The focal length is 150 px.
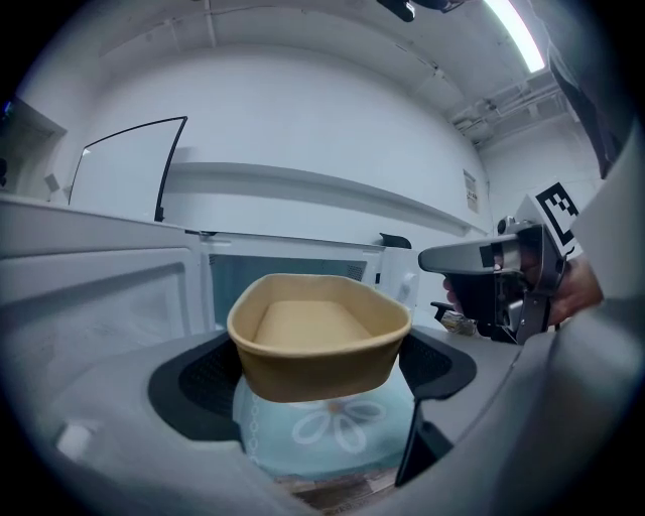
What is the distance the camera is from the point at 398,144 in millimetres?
1082

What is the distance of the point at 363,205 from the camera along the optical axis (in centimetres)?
115.9

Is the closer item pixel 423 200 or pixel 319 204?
pixel 319 204

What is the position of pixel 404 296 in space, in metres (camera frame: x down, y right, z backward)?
(0.088, 0.182, -0.305)

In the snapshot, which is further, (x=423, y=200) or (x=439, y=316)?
(x=423, y=200)

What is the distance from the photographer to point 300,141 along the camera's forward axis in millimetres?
860

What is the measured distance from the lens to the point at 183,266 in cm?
13.7

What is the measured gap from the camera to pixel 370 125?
3.273ft

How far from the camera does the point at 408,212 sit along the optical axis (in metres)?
1.299

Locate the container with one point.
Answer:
(312, 347)

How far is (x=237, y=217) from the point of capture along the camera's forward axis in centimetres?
91.0

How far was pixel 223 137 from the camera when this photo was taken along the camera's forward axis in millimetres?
717

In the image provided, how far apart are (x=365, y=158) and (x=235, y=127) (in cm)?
93.0

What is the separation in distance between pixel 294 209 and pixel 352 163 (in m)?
0.521

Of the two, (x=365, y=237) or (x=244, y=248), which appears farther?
(x=365, y=237)

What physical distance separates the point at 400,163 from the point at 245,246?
4.624 ft

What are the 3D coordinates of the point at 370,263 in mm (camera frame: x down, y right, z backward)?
(14, 99, -301)

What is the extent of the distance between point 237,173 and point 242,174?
0.036 m
